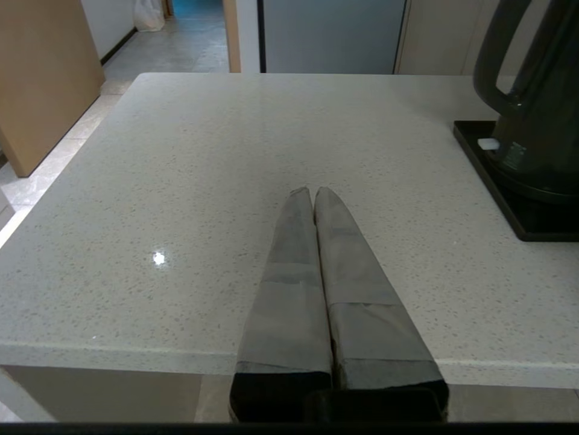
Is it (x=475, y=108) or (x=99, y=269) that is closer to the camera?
(x=99, y=269)

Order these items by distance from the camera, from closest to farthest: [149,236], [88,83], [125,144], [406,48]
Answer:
1. [149,236]
2. [125,144]
3. [406,48]
4. [88,83]

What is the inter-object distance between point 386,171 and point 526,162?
0.533ft

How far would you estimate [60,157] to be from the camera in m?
2.24

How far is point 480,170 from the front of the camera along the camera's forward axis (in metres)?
0.52

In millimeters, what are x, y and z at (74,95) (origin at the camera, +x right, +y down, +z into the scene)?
(-1447, -821, 2559)

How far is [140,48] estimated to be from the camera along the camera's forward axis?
147.56 inches

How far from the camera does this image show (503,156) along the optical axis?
0.49 meters

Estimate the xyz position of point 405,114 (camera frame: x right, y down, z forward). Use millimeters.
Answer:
(193, -171, 657)

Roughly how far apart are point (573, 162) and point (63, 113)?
2720 millimetres

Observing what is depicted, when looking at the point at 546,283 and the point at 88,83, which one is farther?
the point at 88,83

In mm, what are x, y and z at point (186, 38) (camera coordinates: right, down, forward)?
(-1052, -1823, 3941)

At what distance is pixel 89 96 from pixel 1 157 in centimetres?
92.3

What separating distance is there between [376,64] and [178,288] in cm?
179.8

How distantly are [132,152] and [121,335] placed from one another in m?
0.31

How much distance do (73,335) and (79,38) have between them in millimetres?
2933

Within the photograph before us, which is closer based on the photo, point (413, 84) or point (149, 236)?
point (149, 236)

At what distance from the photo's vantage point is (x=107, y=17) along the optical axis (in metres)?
3.38

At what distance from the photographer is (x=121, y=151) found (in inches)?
22.05

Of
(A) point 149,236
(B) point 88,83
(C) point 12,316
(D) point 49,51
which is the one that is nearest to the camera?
(C) point 12,316

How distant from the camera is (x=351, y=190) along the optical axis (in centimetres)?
50.0

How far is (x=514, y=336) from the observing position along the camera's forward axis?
1.134ft

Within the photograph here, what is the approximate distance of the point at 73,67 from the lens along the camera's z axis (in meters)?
2.54
